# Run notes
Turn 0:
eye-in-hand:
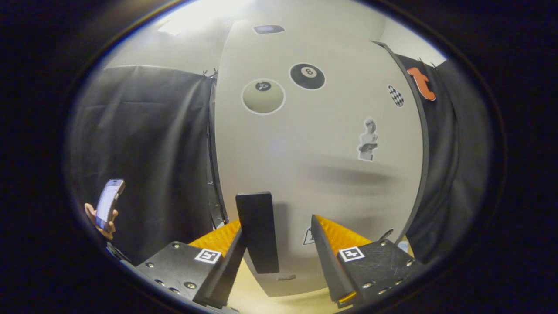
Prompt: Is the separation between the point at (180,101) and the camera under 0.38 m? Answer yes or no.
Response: no

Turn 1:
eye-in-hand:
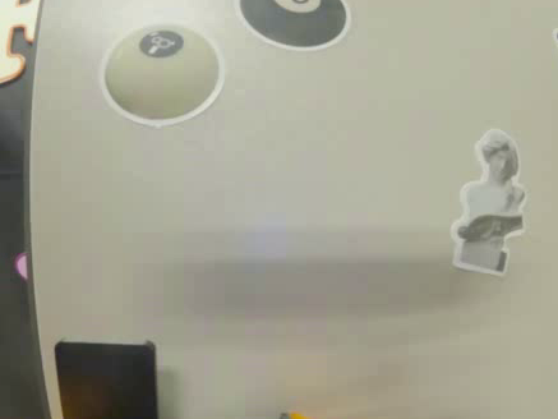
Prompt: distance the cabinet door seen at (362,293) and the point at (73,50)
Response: approximately 0.148 m

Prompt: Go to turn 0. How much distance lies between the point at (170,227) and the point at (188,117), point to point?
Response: approximately 0.742 m

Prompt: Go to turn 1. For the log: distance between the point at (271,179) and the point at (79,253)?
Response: approximately 0.071 m

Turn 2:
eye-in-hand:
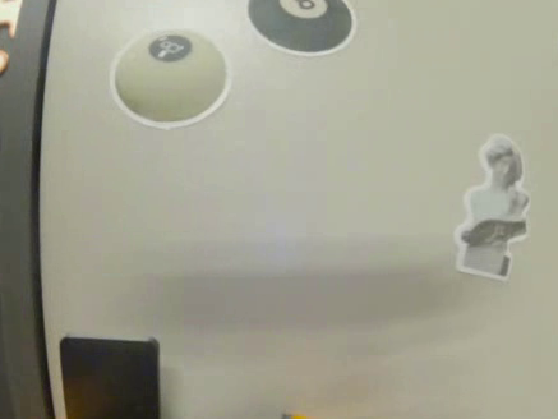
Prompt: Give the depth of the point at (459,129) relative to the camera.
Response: approximately 0.158 m

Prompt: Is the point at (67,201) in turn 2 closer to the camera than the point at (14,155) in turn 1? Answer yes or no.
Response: yes

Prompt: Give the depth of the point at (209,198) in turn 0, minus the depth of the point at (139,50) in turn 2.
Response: 0.735 m

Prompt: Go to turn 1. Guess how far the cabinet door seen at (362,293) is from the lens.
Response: approximately 0.145 m

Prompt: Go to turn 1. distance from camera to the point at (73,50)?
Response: approximately 0.134 m

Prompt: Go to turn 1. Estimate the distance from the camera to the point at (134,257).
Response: approximately 0.132 m

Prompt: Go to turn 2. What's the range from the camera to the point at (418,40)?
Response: approximately 0.160 m

